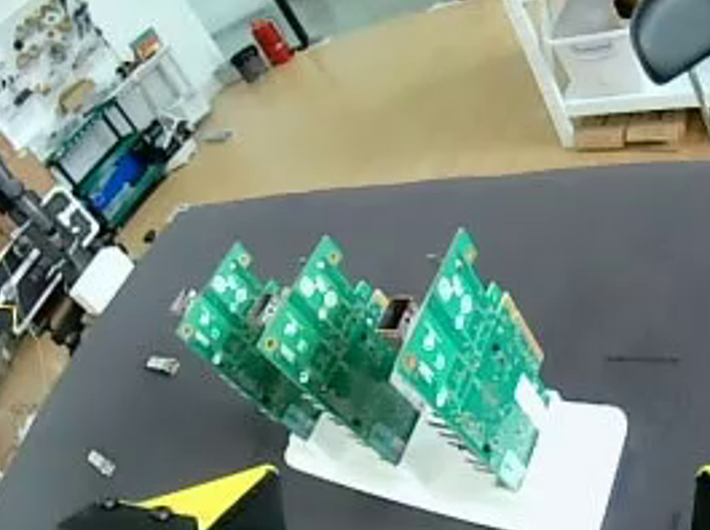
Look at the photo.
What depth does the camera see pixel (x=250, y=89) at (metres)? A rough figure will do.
around 4.5 m
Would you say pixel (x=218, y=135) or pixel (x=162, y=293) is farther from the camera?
pixel (x=218, y=135)
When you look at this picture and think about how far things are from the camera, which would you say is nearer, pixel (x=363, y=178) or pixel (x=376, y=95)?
pixel (x=363, y=178)
